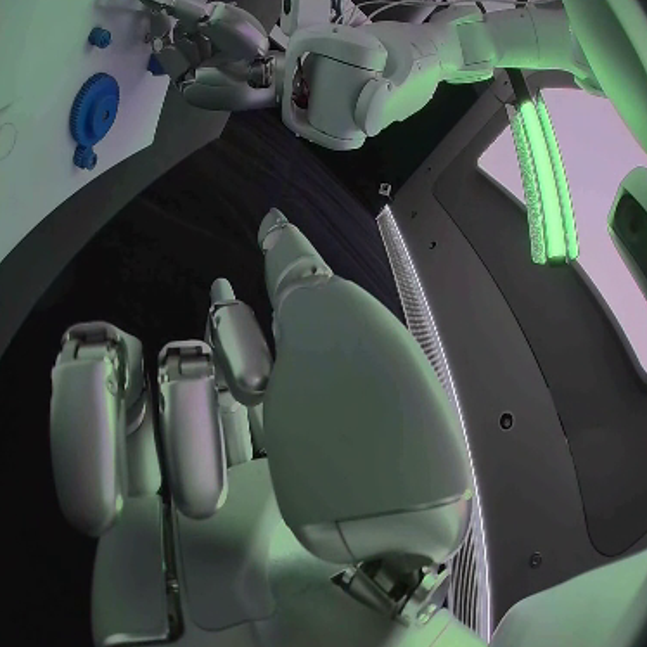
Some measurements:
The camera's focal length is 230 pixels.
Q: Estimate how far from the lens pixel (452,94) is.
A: The depth is 203 cm.
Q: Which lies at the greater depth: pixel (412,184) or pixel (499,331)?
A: I'd go with pixel (412,184).
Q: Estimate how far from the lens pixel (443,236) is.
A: 192 cm from the camera.
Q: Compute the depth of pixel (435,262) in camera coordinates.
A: That's 190 cm.
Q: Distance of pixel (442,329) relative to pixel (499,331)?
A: Roughly 43 cm.
